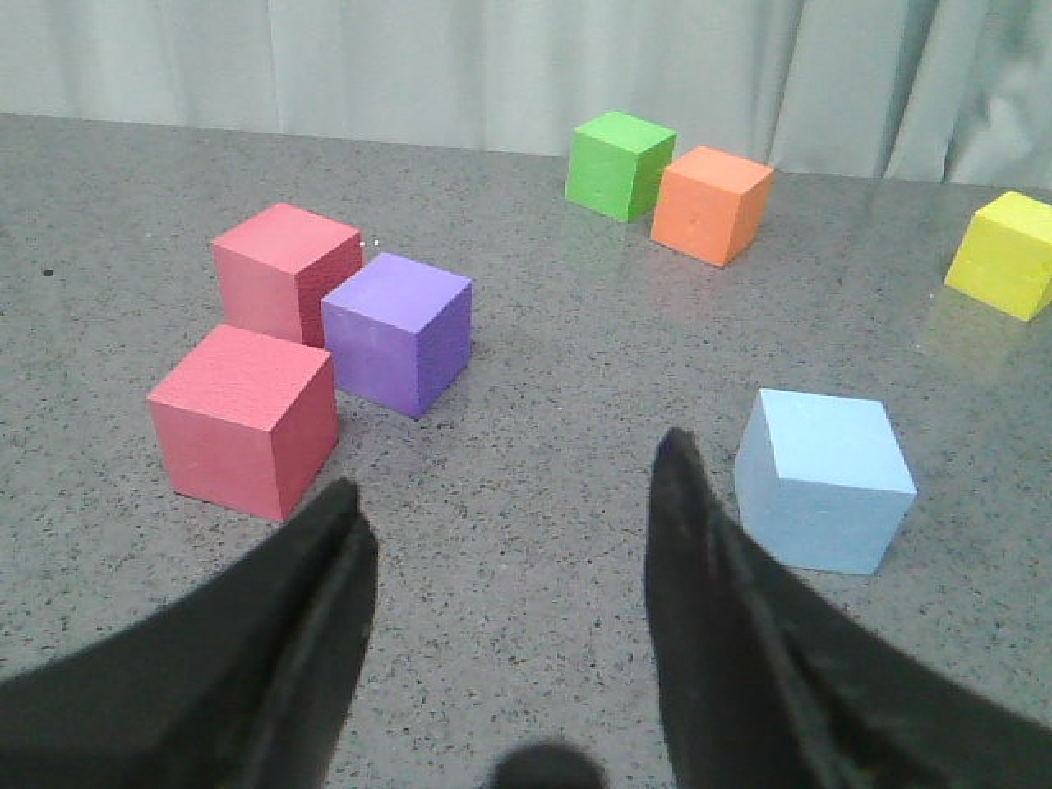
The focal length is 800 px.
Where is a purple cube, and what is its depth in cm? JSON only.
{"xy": [396, 321], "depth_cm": 41.6}
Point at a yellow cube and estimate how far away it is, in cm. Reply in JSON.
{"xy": [1003, 262], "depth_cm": 56.3}
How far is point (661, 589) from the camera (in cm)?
11.4
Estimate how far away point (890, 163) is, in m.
0.738
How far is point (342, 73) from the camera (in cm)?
70.4
